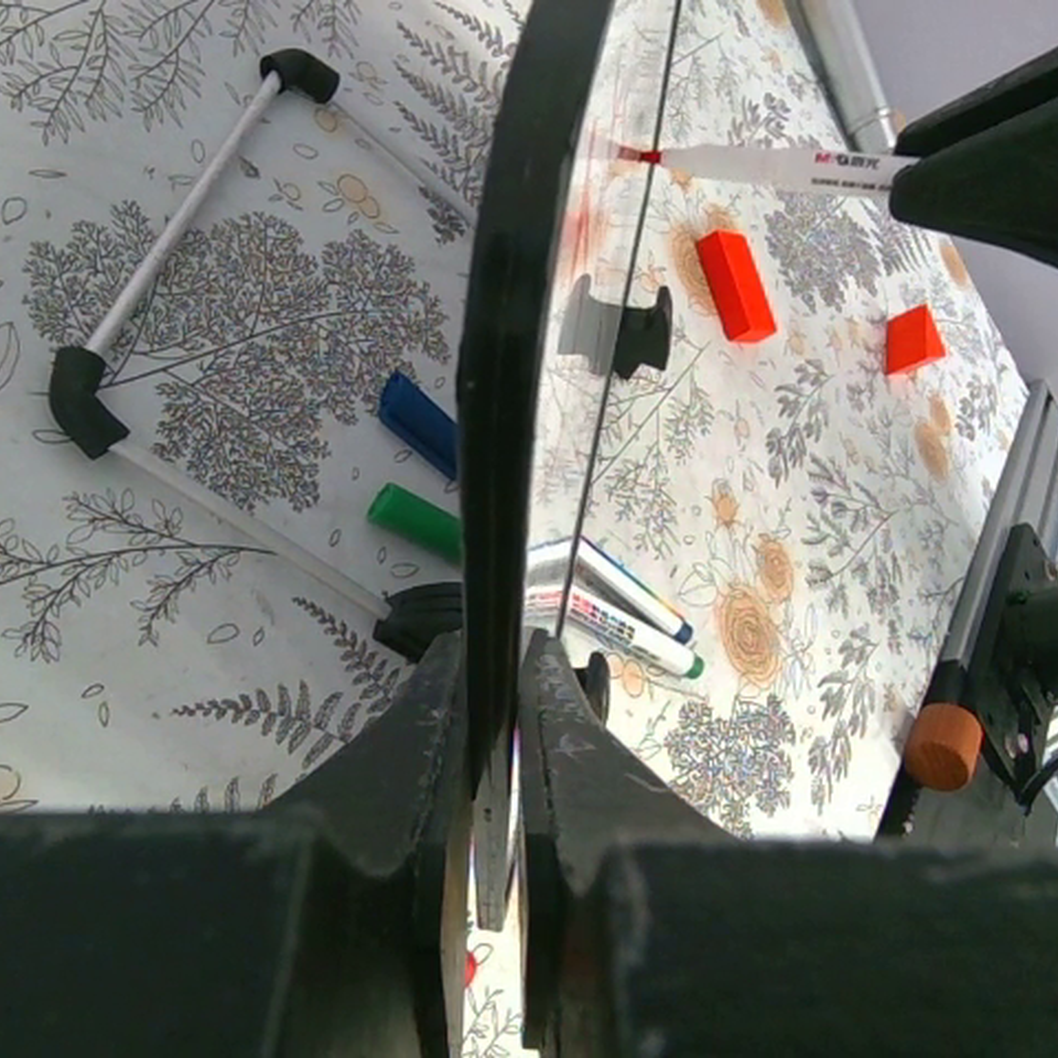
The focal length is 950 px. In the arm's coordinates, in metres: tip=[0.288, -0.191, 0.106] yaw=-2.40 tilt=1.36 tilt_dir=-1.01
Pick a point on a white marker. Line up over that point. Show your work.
White marker: at (627, 638)
Spot straight below the gripper: (216, 753)
Error right in the image ≈ 0.136 m
Error up in the image ≈ 0.056 m
Image right, in the arm's axes = (cos(yaw), sin(yaw)) = (cos(-2.40), sin(-2.40)) = (-0.737, -0.675)
Image up, in the arm's axes = (-sin(yaw), cos(yaw)) = (0.675, -0.737)
Move = error right × image right + error up × image up = 0.136 × (-0.737, -0.675) + 0.056 × (0.675, -0.737) = (-0.062, -0.133) m
Target = tip + move = (0.288, -0.191) + (-0.062, -0.133) = (0.226, -0.324) m
Distance to move = √((-0.062)² + (-0.133)²) = 0.147 m
Lined up to begin with (within 0.02 m)? 0.147 ≥ 0.02, so no
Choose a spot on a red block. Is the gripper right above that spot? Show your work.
Red block: at (743, 309)
Spot straight below the gripper: (216, 753)
Error right in the image ≈ 0.219 m
Error up in the image ≈ 0.228 m
Image right, in the arm's axes = (cos(yaw), sin(yaw)) = (cos(-2.40), sin(-2.40)) = (-0.737, -0.675)
Image up, in the arm's axes = (-sin(yaw), cos(yaw)) = (0.675, -0.737)
Move = error right × image right + error up × image up = 0.219 × (-0.737, -0.675) + 0.228 × (0.675, -0.737) = (-0.008, -0.316) m
Target = tip + move = (0.288, -0.191) + (-0.008, -0.316) = (0.280, -0.507) m
Distance to move = √((-0.008)² + (-0.316)²) = 0.316 m
Lined up (within 0.02 m)? 0.316 ≥ 0.02, so no
